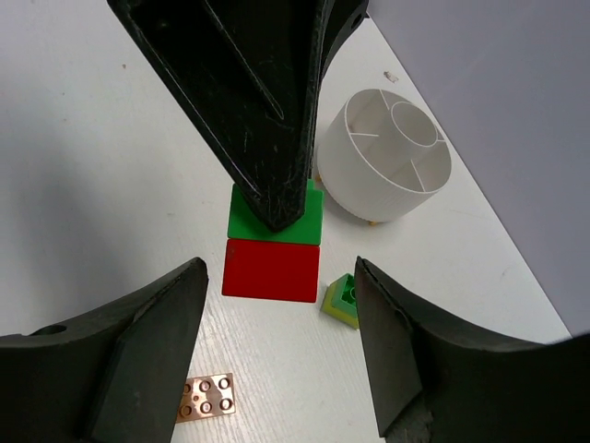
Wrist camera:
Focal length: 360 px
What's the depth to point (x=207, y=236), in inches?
14.5 inches

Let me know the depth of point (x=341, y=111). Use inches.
15.9 inches

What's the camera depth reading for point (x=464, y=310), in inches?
18.3 inches

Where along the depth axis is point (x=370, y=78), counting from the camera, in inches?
24.1 inches

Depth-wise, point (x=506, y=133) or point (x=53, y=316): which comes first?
point (x=53, y=316)

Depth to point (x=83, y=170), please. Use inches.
13.6 inches

